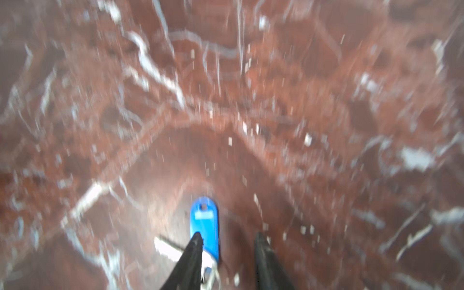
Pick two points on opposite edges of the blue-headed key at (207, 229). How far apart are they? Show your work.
True size ≈ 2.3 cm
Endpoints: (189, 230), (218, 229)
Apparent size = √((218 − 189)² + (230 − 229)²) = 29 px
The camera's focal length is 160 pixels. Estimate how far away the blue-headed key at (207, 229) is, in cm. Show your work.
Distance from the camera = focal length × true size ÷ apparent size = 160 × 2.3 ÷ 29 = 12.7 cm
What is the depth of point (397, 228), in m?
0.11
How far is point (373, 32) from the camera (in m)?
0.15
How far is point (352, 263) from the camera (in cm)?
11.2
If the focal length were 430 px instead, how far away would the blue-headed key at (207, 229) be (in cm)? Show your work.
Distance from the camera = focal length × true size ÷ apparent size = 430 × 2.3 ÷ 29 = 34.1 cm
